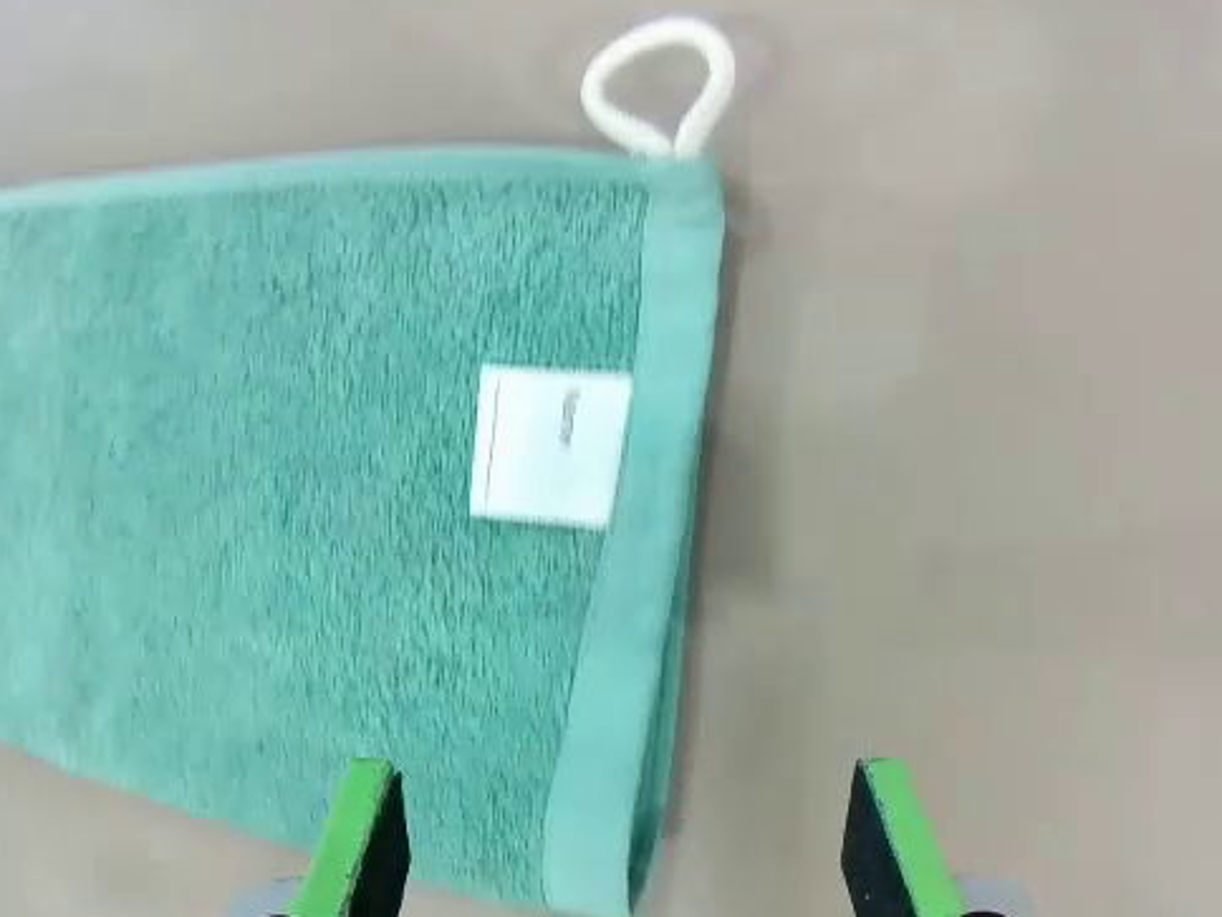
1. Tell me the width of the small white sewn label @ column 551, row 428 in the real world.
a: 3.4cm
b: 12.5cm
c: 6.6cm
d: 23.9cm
a: 3.4cm
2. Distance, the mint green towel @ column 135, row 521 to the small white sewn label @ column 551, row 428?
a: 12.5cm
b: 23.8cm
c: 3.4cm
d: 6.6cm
a: 12.5cm
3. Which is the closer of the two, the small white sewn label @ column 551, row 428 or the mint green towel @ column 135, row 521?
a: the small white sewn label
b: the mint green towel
a: the small white sewn label
